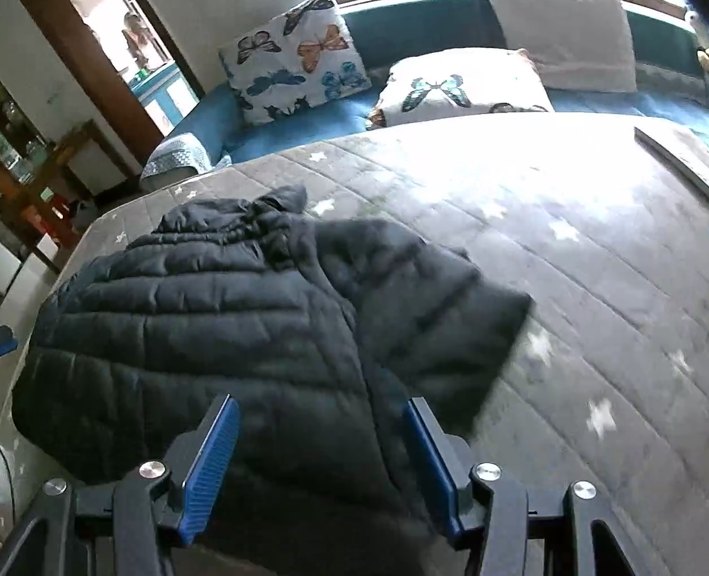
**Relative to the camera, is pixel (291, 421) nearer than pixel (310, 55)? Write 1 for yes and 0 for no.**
1

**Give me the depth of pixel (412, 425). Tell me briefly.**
103 mm.

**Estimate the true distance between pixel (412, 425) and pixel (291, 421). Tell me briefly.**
About 65 mm apart.

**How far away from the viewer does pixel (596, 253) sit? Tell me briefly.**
226 mm.

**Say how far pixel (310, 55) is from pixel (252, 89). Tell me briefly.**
About 325 mm apart.

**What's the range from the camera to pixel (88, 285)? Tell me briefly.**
About 262 mm.

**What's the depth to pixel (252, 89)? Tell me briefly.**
Close to 1381 mm.

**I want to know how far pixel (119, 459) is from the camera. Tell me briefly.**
Estimated at 151 mm.

